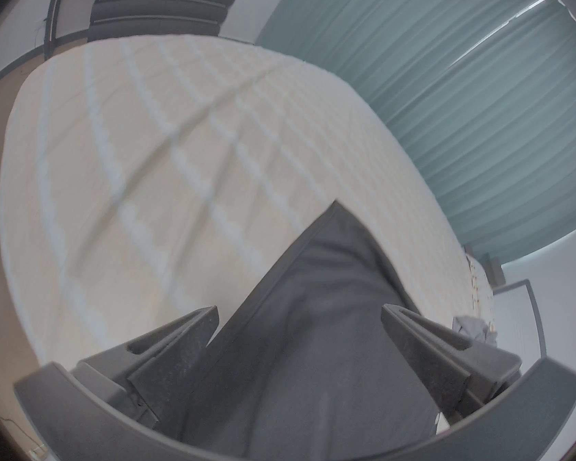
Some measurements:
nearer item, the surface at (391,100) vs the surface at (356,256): The surface at (356,256)
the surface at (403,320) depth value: 0.070 metres
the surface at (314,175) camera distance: 0.281 metres
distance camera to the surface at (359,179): 0.363 metres
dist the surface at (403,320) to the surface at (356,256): 0.180 metres
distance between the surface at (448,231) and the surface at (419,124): 0.822 metres
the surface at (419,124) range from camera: 0.974 metres
